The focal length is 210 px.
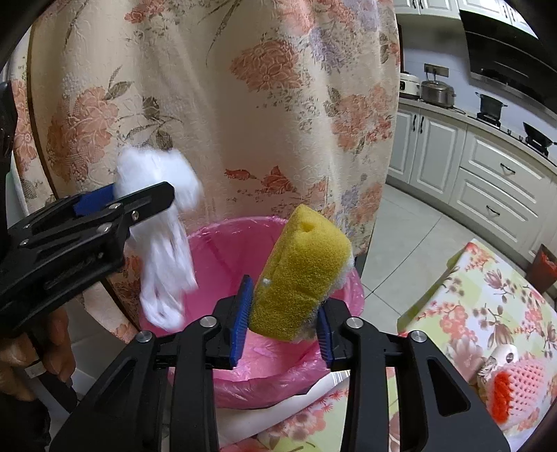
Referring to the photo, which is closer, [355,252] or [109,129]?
[109,129]

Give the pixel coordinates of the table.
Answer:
(463, 313)

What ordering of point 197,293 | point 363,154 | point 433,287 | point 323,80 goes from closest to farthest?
1. point 323,80
2. point 197,293
3. point 363,154
4. point 433,287

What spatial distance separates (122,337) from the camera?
0.20 m

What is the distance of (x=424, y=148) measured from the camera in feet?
4.06

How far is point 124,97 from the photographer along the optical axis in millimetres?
146

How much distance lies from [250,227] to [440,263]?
1.21 meters

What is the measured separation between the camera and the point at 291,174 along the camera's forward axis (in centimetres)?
27.7

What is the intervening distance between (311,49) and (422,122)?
1.46m

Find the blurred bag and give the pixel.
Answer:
[163, 243]

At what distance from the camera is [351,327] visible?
0.07 metres

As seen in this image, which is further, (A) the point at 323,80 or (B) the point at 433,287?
(B) the point at 433,287

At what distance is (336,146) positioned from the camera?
0.34 metres

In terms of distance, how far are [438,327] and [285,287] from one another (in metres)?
0.26

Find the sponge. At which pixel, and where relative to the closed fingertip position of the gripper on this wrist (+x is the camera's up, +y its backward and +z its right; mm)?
(300, 274), offset (18, 44, 7)

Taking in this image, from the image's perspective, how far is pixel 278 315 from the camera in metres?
0.09

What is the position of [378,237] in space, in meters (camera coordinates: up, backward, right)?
(-0.050, -1.217, 0.605)

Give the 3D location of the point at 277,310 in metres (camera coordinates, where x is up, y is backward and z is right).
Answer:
(-0.035, -0.089, -0.001)

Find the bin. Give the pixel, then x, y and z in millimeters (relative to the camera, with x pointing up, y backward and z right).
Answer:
(226,243), at (-21, -316, -80)

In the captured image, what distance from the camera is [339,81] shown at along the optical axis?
0.27m

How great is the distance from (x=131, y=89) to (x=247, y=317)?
0.795 feet
